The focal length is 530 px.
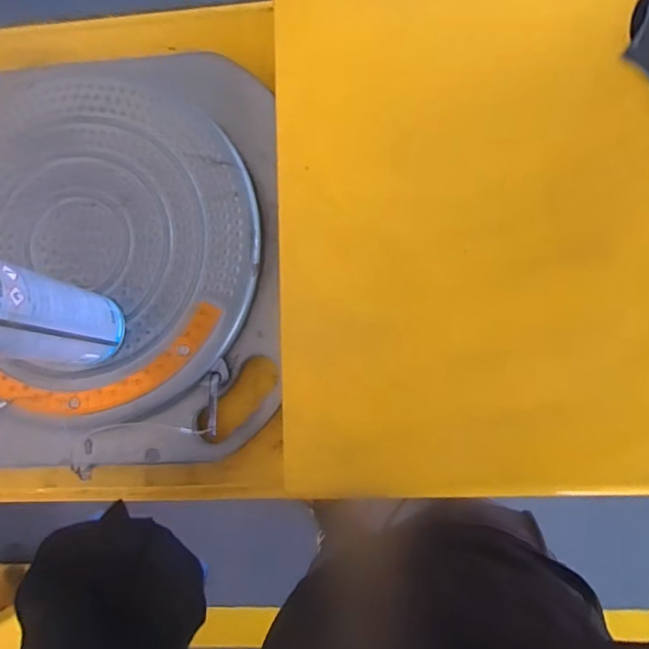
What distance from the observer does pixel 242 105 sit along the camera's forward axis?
501 mm

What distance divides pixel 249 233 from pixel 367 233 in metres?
0.11

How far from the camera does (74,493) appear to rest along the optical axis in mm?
529

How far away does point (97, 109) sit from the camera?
50.4 cm

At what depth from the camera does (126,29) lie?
56.8cm

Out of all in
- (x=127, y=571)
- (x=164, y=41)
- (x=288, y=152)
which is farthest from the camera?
(x=164, y=41)

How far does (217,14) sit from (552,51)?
33.5cm

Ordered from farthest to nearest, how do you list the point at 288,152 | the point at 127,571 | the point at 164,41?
the point at 164,41 > the point at 288,152 > the point at 127,571

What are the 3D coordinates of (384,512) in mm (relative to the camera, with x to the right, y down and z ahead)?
(81, 254, 703)

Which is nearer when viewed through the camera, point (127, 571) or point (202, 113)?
point (127, 571)

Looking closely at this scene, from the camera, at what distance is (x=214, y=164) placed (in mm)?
490

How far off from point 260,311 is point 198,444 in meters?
0.14

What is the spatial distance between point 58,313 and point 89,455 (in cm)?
17.3

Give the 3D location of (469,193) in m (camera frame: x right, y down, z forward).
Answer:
(0.135, -0.121, 0.490)

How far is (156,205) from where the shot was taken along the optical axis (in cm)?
49.2

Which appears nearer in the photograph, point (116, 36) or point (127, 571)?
point (127, 571)

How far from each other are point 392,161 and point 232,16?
0.785ft

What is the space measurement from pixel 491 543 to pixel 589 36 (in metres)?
0.55

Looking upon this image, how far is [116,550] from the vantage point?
1.418ft

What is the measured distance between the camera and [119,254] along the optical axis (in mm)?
491

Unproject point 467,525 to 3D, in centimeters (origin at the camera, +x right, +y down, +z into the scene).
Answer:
(18.8, 26.4, 68.2)

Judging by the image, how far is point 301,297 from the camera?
0.47 metres

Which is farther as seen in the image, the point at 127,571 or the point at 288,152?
the point at 288,152
